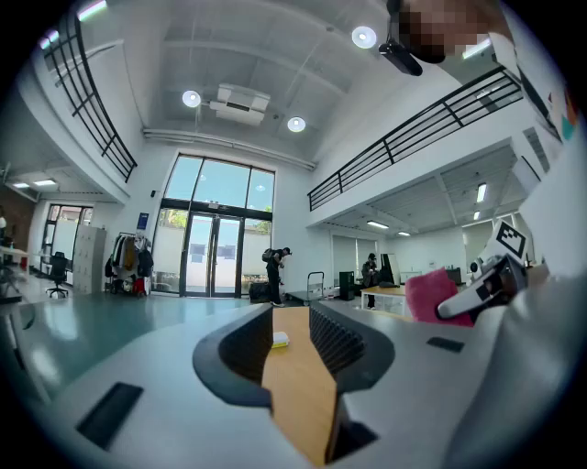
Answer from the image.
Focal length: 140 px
> how far away is the spot at (275,284) from the camera in this shot
Give it in m.
about 3.62 m
> Estimate how far the spot at (225,308) lies from the spot at (265,270) in the physical scene. Give it in m.
about 1.77 m
> Is distance camera to the spot at (265,270) smaller than 2.2 m? (yes/no)
no
